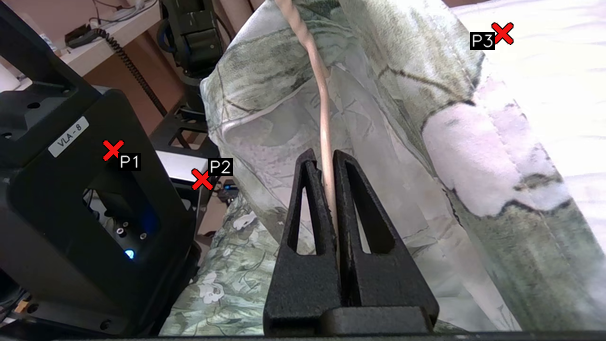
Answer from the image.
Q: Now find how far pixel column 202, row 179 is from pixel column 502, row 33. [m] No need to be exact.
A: around 0.59m
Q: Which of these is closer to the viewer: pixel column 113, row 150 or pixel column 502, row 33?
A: pixel column 113, row 150
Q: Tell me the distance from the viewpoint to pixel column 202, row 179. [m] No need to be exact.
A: around 0.49m
